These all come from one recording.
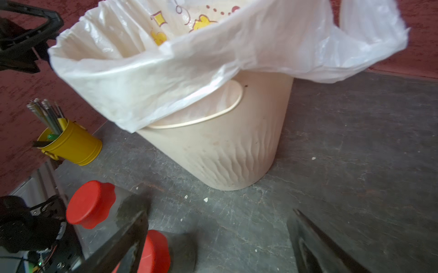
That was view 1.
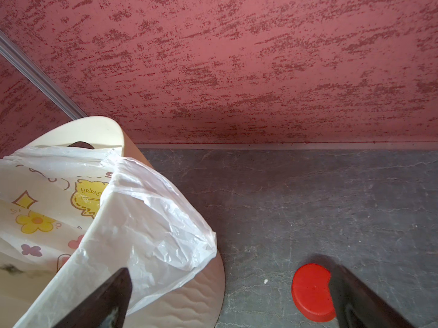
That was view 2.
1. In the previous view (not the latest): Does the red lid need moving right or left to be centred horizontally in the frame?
Right
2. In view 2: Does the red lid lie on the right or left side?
Right
